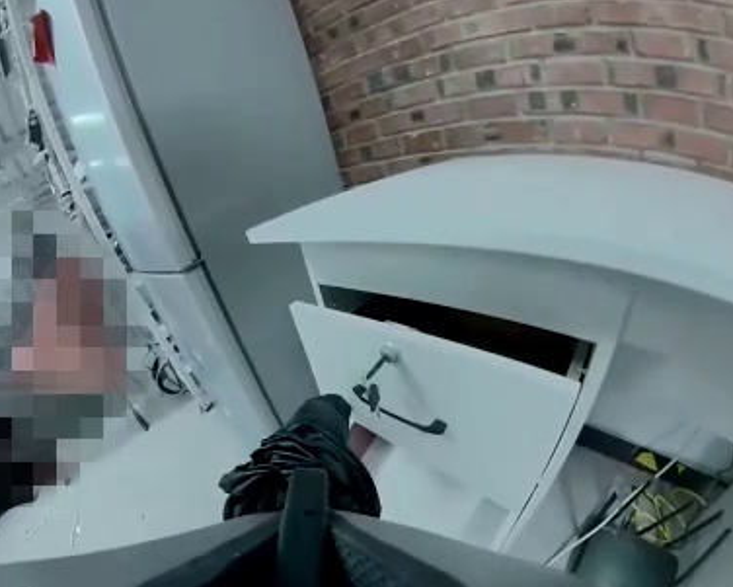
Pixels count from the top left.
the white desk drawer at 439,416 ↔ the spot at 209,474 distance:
97.1 cm.
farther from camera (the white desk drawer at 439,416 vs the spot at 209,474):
The spot at 209,474.
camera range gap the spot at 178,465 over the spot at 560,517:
28.4 cm.
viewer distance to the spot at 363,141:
86.2 cm.
